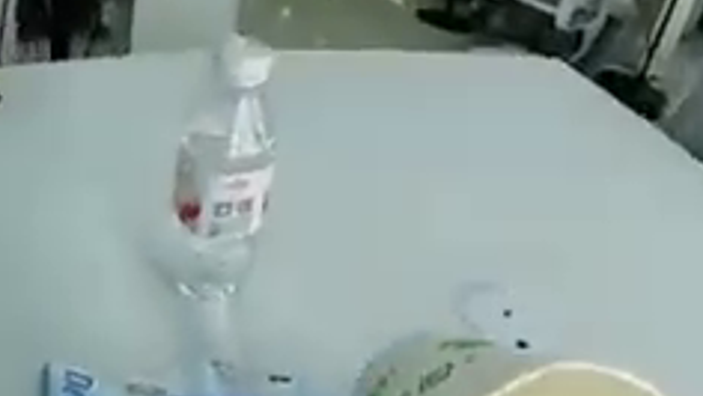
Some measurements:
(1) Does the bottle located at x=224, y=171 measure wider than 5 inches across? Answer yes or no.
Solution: No
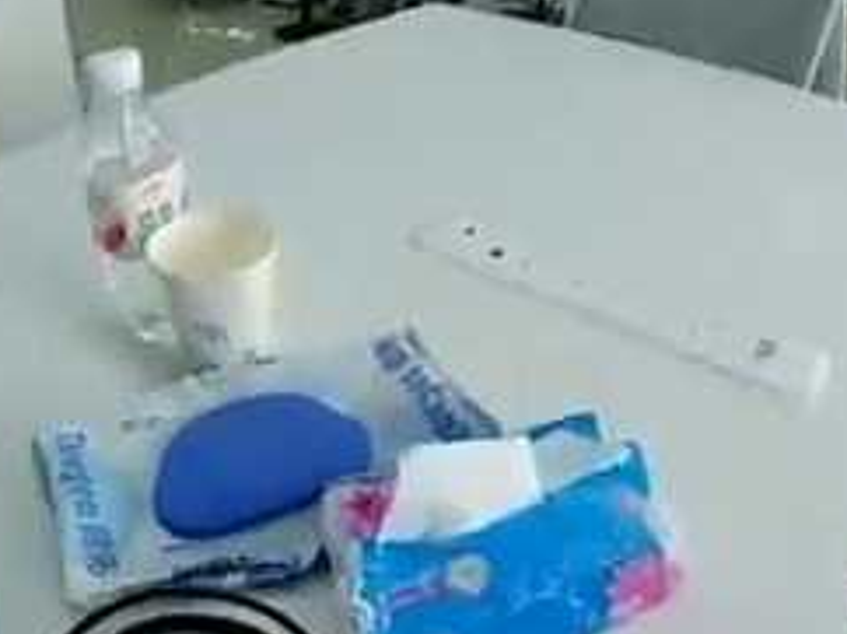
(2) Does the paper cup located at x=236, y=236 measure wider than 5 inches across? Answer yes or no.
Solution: No
